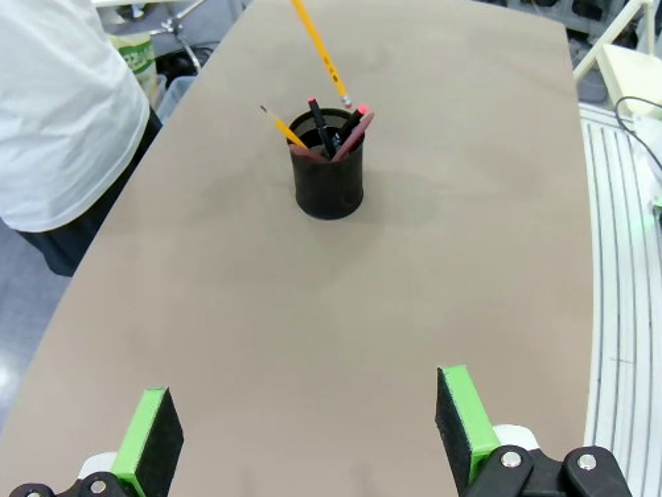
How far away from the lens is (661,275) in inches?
25.85

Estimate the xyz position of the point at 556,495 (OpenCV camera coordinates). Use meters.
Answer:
(0.050, 0.053, 0.087)

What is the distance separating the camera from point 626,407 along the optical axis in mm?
553

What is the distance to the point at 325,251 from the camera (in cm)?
53.9

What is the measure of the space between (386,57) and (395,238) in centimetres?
34.3

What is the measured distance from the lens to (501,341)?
47.5 centimetres

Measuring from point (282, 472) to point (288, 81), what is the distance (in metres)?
0.545

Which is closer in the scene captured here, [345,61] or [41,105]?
[41,105]

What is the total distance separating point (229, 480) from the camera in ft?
1.343

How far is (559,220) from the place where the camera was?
1.813 feet

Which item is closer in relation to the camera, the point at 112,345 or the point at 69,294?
the point at 112,345

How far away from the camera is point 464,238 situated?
543 mm

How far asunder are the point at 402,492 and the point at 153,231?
1.339ft

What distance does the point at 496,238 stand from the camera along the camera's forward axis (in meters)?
0.542

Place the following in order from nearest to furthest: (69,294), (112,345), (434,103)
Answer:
1. (112,345)
2. (69,294)
3. (434,103)

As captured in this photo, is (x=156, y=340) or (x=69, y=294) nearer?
(x=156, y=340)

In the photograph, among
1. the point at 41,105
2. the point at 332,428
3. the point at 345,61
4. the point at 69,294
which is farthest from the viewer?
the point at 345,61

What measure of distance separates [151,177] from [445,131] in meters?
0.404

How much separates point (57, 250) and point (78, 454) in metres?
0.454

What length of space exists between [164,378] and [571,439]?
1.383 ft

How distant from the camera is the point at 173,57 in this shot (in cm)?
220.3

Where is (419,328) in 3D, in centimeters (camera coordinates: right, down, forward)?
(9.2, 8.2, 48.8)

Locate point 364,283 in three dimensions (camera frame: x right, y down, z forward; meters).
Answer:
(0.036, 0.038, 0.516)
